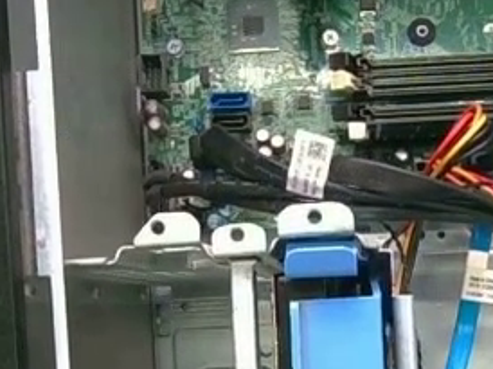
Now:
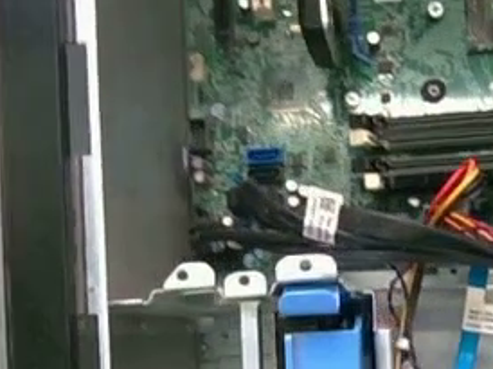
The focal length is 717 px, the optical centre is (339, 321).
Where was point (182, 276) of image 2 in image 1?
[158, 228]
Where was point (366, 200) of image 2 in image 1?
[346, 153]
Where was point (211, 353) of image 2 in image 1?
[167, 327]
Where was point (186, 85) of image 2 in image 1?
[137, 15]
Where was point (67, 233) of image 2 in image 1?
[9, 170]
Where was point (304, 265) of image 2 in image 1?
[313, 216]
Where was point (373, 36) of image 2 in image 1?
out of view
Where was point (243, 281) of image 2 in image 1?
[236, 236]
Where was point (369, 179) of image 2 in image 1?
[353, 128]
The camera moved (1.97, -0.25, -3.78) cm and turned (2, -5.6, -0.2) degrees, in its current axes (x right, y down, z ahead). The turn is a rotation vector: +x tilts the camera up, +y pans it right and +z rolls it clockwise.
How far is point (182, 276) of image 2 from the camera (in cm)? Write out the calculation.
Same point in image 1: (158, 228)
Lens distortion: small
Without the rotation = (158, 228) rotated by (-2, 5.6, 0.2) degrees = (232, 254)
Disparity in x = 232 - 182 = 50 px
Pixels from centre = 232 - 339 = -107 px
Depth = (focal length * move right - pixels from centre * move ahead) / disparity = (717 * 1.97 - (-107) * (-3.78)) / 50 = (1412.49 - 404.46) / 50 = 1008.03 / 50 = 20.2 cm
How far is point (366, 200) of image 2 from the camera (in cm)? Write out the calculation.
Same point in image 1: (346, 153)
Lens distortion: small
Without the rotation = (346, 153) rotated by (-2, 5.6, 0.2) degrees = (417, 178)
Disparity in x = 417 - 366 = 51 px
Pixels from centre = 417 - 339 = 78 px
Depth = (focal length * move right - pixels from centre * move ahead) / disparity = (717 * 1.97 - 78 * (-3.78)) / 51 = (1412.49 - (-294.84)) / 51 = 1707.33 / 51 = 33.5 cm
